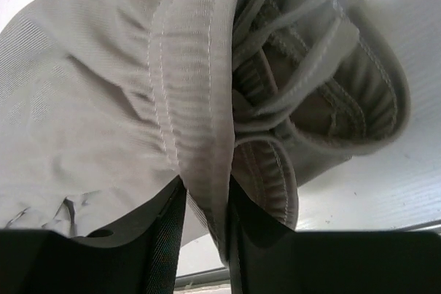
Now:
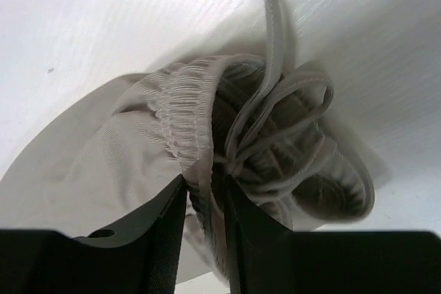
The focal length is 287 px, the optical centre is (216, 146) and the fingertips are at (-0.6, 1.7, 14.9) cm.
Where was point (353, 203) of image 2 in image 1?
[377, 126]
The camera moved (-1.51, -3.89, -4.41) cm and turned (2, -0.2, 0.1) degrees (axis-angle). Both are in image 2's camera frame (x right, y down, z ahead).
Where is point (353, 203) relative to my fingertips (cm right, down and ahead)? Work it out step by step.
Same point in image 1: (377, 126)
Lens distortion: small
Corrected for the turn = (377, 126) rotated by (-2, 0.2, -0.1) degrees = (378, 136)
Disparity in y = 136 - 203 = -67 px
Pixels from centre = 136 - 146 = -10 px
Depth = (focal length * move down - pixels from centre * move ahead) / disparity = (287 * (-3.89) - (-10) * (-4.41)) / (-67) = (-1116.43 - 44.1) / (-67) = -1160.53 / (-67) = 17.3 cm
Right of the camera = (x - centre x) * depth / focal length = (353 - 216) * 17.3 / 287 = 8.3 cm
Down from the camera = (y - centre y) * depth / focal length = (203 - 146) * 17.3 / 287 = 3.4 cm
Offset = (right, down, depth) - fingertips = (8.3, 3.4, 17.3) - (-0.6, 1.7, 14.9) = (8.9, 1.7, 2.4) cm
Is that point where the fingertips would close? no
